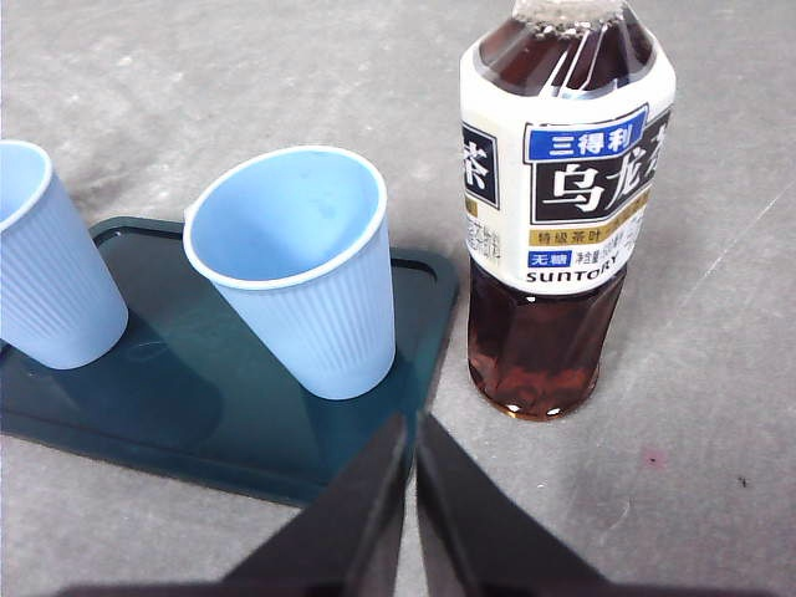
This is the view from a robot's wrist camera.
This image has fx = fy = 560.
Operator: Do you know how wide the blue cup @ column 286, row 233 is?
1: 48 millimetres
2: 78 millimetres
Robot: 2
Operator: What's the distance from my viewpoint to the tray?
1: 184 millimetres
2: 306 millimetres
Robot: 2
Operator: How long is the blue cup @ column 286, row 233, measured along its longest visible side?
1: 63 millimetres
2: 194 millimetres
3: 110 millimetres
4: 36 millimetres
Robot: 3
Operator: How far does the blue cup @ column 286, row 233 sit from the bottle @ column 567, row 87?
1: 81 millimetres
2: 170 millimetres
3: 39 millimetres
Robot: 2
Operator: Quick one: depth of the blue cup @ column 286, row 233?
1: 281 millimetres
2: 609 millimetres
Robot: 1
